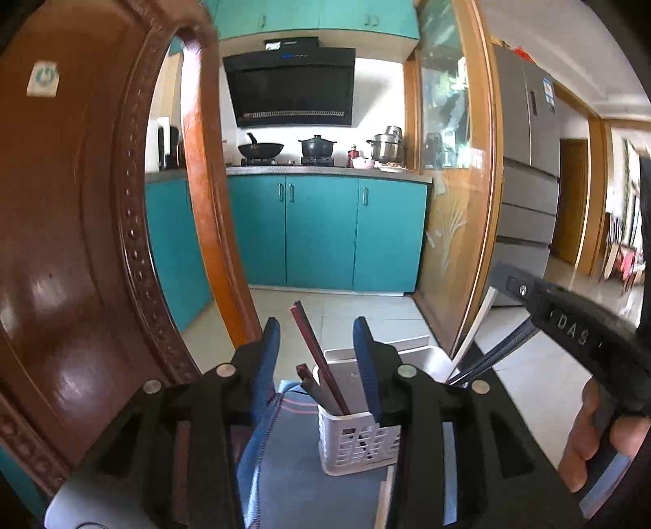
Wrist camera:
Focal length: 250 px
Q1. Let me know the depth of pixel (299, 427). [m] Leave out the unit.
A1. 0.299

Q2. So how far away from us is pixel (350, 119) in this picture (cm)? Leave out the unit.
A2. 160.8

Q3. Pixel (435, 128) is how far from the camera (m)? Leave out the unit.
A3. 1.238

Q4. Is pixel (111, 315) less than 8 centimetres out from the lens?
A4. nope

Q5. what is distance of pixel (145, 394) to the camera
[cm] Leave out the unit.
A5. 6.1

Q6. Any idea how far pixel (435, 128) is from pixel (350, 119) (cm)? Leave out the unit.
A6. 64.9

